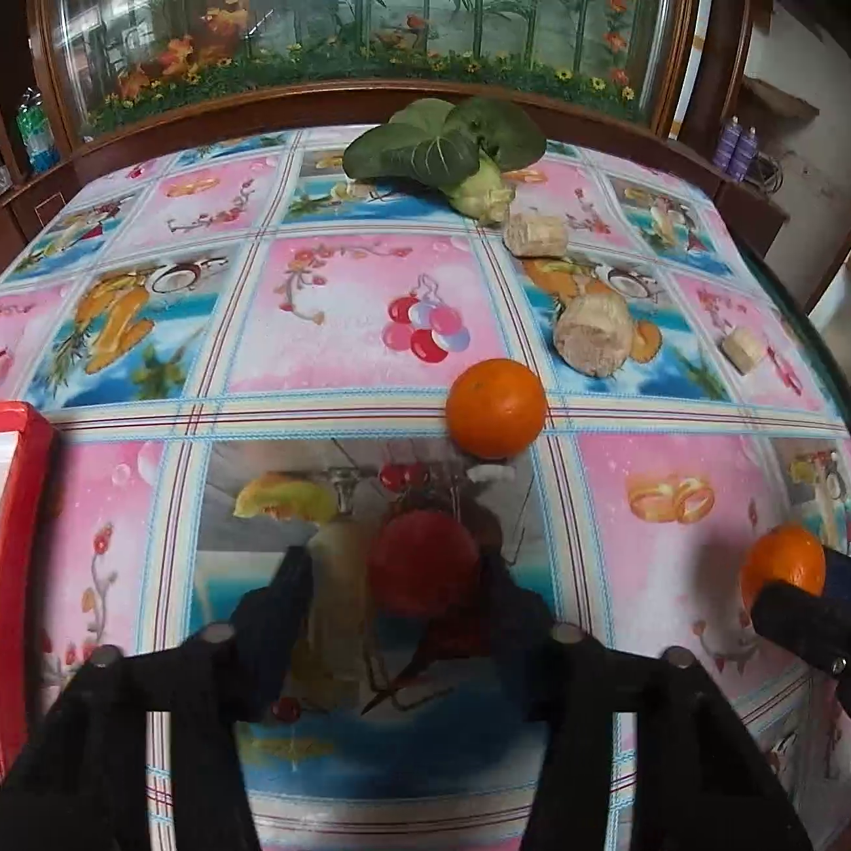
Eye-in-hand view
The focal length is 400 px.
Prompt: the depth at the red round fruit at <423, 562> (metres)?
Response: 0.100 m.

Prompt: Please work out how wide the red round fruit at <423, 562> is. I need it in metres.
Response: 0.029 m.

